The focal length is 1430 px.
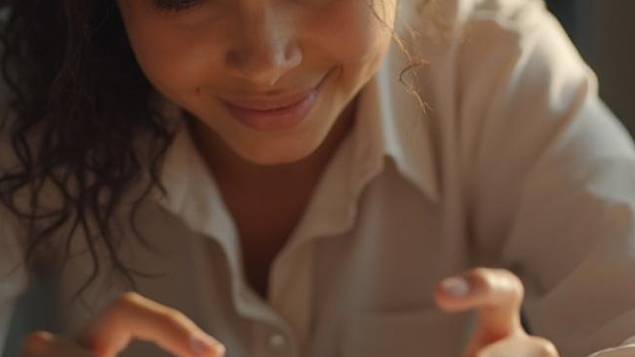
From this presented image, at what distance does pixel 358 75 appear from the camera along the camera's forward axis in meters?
1.08

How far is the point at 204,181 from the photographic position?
1.22 m

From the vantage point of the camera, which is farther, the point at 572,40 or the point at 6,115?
the point at 572,40

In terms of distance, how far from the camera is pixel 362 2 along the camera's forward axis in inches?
40.3

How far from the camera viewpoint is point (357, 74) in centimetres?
107

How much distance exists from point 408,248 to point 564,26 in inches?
13.3

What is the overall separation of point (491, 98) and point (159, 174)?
0.30 meters

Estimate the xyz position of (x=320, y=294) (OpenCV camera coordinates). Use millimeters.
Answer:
(2, 103, 1276)

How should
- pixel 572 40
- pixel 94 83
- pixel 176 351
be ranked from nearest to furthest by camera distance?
pixel 176 351
pixel 94 83
pixel 572 40

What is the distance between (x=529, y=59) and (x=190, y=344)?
633mm

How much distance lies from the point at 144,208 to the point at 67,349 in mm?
509

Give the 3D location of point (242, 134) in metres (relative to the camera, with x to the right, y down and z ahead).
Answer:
(-0.06, -0.03, 1.08)

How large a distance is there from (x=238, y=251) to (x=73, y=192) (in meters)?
0.15

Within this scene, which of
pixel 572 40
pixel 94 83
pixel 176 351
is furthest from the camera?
pixel 572 40

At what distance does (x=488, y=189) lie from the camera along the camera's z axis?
4.13 feet

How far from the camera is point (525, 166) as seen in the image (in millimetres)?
1214

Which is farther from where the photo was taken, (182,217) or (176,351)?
(182,217)

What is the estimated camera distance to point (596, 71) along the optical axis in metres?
2.42

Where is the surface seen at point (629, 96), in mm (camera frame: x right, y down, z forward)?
(515, -137, 2403)

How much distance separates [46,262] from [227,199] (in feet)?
0.56

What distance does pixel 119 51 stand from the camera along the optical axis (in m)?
1.18

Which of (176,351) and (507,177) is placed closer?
(176,351)

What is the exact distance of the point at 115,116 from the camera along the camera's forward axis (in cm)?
117
